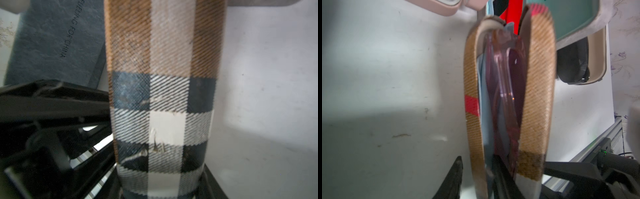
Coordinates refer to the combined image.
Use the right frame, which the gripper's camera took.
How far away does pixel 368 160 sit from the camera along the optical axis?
0.240ft

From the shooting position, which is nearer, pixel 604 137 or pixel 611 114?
pixel 604 137

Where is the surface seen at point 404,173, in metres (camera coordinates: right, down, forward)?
(-0.056, 0.052, 0.083)

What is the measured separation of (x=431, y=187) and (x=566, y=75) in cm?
20.7

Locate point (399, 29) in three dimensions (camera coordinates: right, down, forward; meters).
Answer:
(-0.059, -0.047, 0.082)

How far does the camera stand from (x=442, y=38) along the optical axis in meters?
0.097

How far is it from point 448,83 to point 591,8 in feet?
0.391

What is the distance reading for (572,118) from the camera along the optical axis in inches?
9.02

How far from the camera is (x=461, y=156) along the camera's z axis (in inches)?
4.16

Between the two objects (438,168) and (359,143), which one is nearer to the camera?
(359,143)

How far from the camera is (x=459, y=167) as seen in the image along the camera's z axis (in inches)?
3.21

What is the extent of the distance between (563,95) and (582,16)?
0.525ft

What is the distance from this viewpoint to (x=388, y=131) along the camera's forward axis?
0.079 meters

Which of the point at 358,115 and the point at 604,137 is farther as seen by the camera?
the point at 604,137

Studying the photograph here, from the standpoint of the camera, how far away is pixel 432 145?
0.305ft

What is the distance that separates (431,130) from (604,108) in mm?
496

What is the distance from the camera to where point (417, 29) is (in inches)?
3.45
